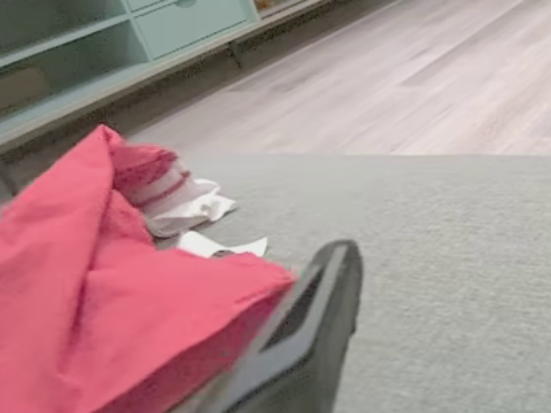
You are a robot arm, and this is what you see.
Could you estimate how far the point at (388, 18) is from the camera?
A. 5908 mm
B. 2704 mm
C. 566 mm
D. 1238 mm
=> B
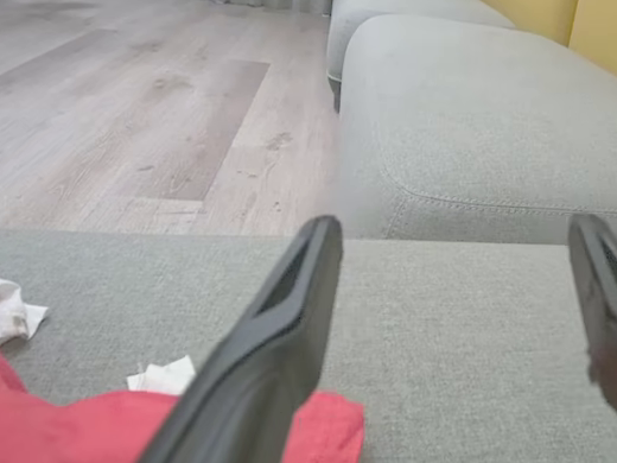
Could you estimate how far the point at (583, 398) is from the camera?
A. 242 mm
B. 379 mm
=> A
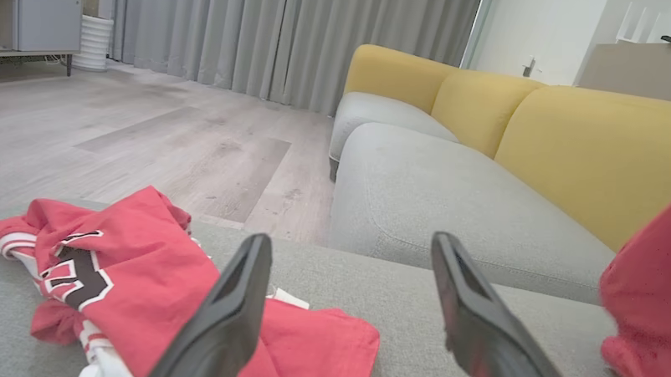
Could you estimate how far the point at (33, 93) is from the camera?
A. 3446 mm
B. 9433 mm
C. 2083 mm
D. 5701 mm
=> C
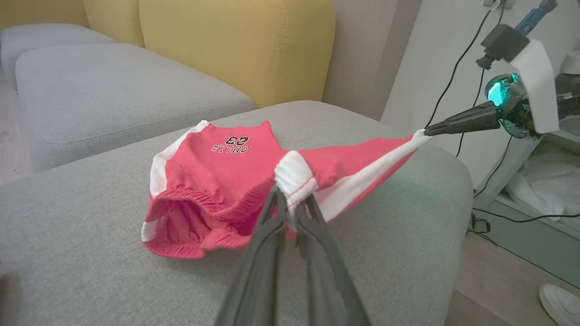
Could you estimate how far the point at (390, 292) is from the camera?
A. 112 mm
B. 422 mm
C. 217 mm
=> C
